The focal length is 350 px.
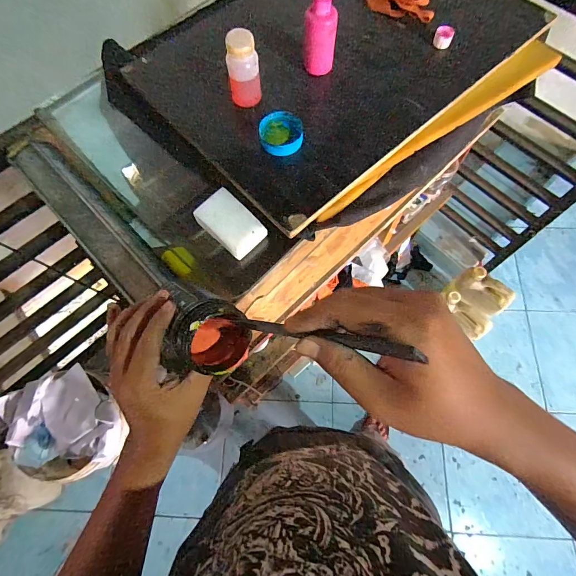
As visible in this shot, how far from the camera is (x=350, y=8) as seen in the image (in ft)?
1.904

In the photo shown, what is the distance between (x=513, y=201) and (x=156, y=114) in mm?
1159

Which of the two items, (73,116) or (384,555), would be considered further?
(73,116)

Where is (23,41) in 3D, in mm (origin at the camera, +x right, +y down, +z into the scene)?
(-1009, -939, 1350)

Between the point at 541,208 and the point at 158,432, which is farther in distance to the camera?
the point at 541,208

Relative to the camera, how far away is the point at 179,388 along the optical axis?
309 mm

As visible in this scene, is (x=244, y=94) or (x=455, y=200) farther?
(x=455, y=200)

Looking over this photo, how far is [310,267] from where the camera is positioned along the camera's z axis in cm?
61.4

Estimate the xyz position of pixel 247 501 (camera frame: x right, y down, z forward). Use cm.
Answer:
(-3.8, 20.2, 33.6)

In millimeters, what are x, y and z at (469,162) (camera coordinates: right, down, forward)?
(647, -447, 1261)

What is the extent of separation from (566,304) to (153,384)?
1.652m

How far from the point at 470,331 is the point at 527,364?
371mm

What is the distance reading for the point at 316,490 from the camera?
0.322 m

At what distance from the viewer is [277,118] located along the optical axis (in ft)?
1.614

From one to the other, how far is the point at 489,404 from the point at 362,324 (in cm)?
8.7

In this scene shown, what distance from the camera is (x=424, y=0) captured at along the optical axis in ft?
1.916

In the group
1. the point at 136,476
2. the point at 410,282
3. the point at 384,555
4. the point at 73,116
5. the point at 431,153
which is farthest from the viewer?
the point at 410,282

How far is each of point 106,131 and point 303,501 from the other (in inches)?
27.35

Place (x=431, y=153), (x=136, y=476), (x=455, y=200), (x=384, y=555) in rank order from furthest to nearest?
(x=455, y=200) → (x=431, y=153) → (x=136, y=476) → (x=384, y=555)

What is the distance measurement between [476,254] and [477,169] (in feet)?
1.092

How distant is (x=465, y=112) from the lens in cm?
53.0

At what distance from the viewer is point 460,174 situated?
50.99 inches

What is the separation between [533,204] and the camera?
1.143 metres
